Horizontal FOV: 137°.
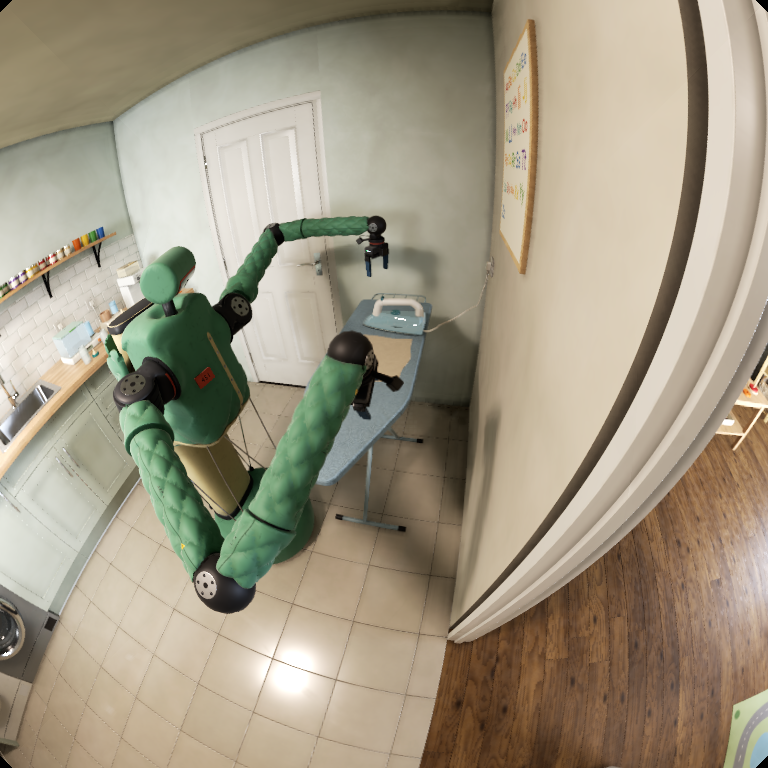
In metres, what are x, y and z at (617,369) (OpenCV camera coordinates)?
(0.235, -0.015, 0.266)

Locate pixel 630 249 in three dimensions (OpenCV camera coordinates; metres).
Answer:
(0.241, -0.131, 0.231)

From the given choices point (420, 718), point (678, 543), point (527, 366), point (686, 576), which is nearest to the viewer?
point (527, 366)

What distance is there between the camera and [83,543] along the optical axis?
1.18m

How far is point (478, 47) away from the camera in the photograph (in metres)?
0.87

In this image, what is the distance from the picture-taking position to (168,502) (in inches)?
19.51

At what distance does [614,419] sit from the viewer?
279 mm

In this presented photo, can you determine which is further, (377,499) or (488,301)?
(377,499)

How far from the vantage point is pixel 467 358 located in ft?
6.62

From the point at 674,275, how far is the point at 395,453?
1876 mm

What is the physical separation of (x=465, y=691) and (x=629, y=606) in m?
0.93

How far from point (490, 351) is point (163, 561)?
207.7 cm

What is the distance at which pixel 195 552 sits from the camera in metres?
0.44

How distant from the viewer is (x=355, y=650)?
107.0 cm

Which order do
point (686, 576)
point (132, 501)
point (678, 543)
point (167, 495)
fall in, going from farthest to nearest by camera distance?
point (132, 501) > point (678, 543) > point (686, 576) > point (167, 495)

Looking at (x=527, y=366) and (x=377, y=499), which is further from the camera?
(x=377, y=499)

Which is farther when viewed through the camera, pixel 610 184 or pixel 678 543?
pixel 678 543

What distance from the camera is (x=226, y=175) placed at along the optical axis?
1552 mm

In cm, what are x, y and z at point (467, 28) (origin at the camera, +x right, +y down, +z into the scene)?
(39.6, -168.6, 81.0)

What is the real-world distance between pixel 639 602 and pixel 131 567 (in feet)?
9.28

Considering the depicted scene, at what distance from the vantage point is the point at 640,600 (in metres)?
1.02

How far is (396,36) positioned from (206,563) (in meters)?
2.08

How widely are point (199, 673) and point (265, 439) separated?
155.1 cm
